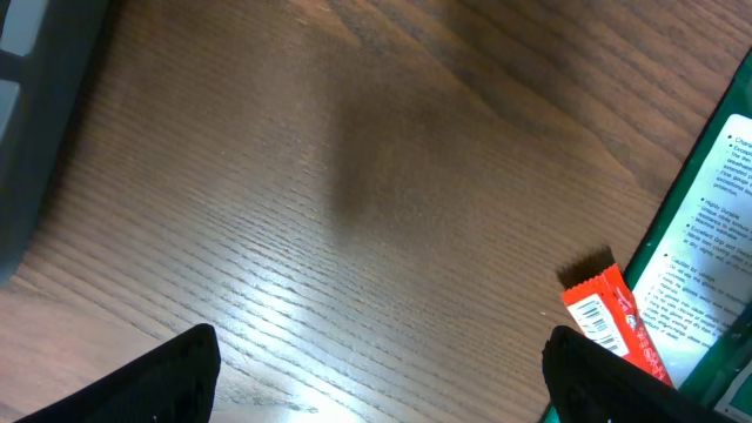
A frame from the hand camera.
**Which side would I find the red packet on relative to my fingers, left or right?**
Right

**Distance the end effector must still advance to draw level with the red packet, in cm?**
7.9 cm

